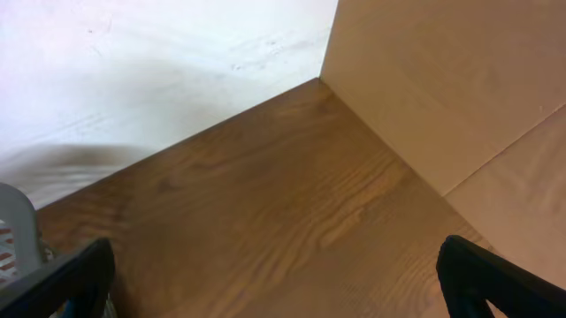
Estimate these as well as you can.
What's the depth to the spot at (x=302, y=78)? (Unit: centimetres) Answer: 72.9 cm
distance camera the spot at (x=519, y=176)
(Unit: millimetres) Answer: 444 mm
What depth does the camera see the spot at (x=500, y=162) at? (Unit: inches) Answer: 18.0 in
